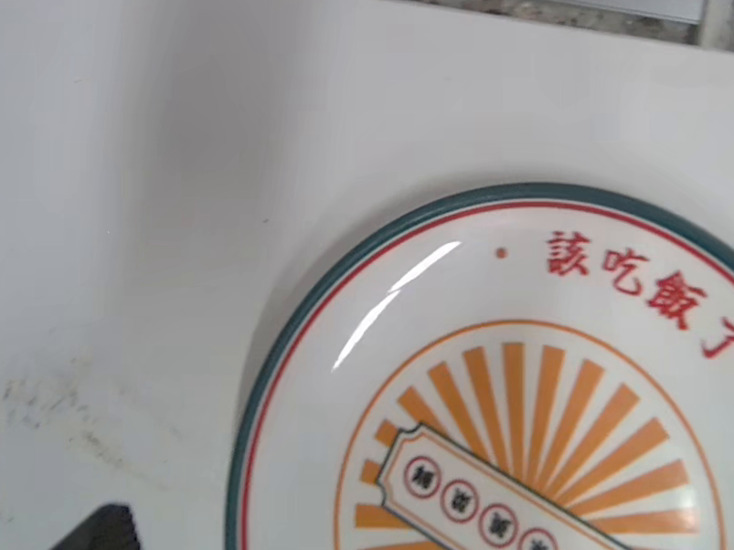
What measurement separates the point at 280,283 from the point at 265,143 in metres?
0.045

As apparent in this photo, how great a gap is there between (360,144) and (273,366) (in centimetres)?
7.2

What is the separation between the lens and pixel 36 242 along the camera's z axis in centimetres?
23.8

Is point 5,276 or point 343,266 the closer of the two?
point 343,266

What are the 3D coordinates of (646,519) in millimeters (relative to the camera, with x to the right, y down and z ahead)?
(83, 66, 183)

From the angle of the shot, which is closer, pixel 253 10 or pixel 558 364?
pixel 558 364

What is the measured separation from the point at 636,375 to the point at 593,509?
0.039 meters

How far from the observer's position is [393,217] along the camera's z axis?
20.5 cm

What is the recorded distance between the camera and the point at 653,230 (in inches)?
6.69

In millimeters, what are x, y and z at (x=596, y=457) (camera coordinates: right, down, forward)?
(69, 50, 186)

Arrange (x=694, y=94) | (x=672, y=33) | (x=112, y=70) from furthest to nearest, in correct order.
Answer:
(x=112, y=70) > (x=672, y=33) > (x=694, y=94)

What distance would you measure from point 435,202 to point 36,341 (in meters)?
0.150

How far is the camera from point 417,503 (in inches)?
7.90

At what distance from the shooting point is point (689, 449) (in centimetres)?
17.9

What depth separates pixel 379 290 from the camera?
197 millimetres

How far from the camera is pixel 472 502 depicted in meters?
0.196

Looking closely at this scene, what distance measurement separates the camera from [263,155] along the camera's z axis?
217 millimetres

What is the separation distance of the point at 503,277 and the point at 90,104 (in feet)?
0.529

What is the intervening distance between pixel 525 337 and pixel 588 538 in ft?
0.186

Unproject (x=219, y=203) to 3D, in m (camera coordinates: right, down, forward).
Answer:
(-0.050, -0.025, 0.221)

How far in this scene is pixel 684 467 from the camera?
0.591 feet

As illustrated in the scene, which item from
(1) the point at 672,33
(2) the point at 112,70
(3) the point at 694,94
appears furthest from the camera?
(2) the point at 112,70

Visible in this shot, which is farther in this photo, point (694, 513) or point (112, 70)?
point (112, 70)
